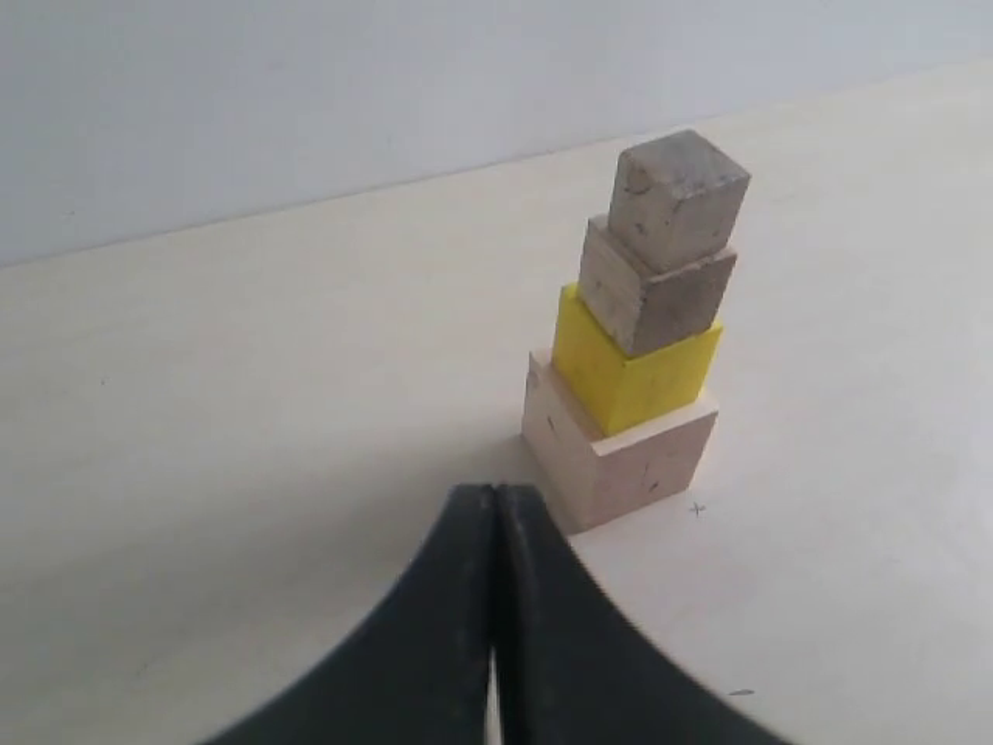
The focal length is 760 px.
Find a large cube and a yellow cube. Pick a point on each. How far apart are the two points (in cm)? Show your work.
Large cube: pixel (605, 477), depth ~ 41.6 cm
Yellow cube: pixel (626, 391), depth ~ 38.0 cm
Gap in the image plane ~ 4.9 cm
Depth gap = 41.6 - 38.0 = 3.6 cm
Straight-line distance = sqrt(gap in the image plane**2 + depth gap**2) = sqrt(4.9**2 + 3.6**2) = 6.1 cm
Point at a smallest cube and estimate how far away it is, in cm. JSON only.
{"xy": [680, 190], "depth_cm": 30.4}
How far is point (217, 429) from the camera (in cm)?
49.6
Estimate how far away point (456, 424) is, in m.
0.51
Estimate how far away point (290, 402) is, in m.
0.51
